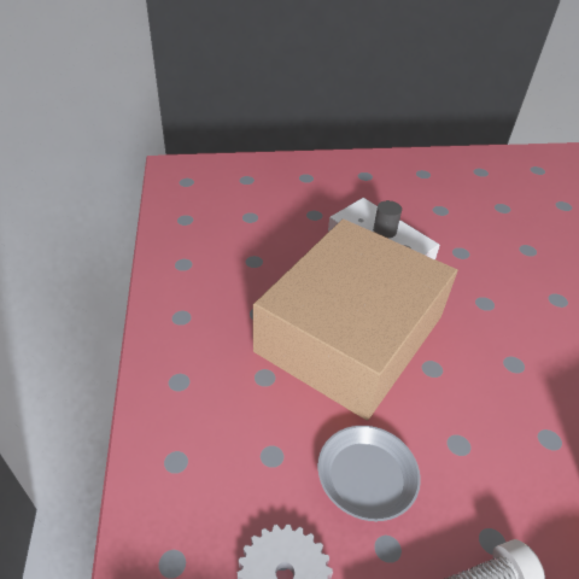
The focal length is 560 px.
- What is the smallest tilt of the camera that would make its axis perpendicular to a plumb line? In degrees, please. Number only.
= 46
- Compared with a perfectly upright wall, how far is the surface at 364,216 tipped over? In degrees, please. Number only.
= 88
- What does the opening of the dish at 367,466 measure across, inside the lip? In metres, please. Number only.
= 0.06
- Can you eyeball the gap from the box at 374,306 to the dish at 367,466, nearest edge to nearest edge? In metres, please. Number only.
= 0.01
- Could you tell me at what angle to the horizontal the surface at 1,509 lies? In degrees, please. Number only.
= 90
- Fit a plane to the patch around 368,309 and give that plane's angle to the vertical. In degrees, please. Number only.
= 90
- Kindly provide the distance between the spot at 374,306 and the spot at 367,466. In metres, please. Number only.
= 0.10
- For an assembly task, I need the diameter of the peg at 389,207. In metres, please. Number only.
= 0.02
